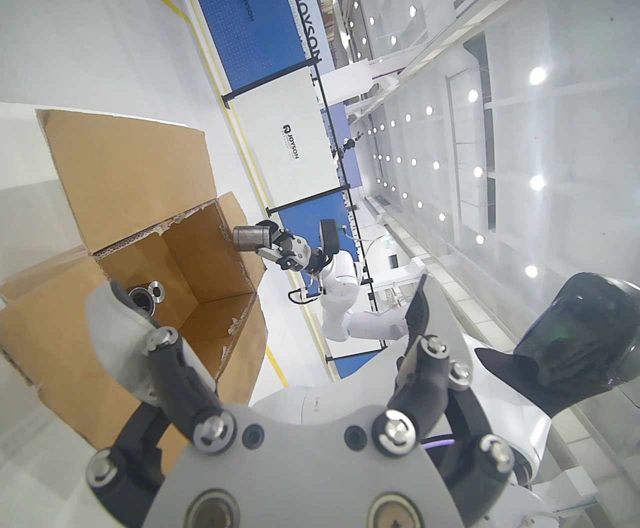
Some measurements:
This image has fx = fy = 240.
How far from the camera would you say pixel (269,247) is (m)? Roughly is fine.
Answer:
0.47 m
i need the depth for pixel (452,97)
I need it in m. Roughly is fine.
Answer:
5.29 m
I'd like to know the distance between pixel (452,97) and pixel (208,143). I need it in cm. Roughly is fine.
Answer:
603 cm
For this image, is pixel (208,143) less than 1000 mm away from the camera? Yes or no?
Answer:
no
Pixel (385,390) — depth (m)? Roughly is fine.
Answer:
0.48 m
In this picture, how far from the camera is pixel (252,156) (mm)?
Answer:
2938 mm
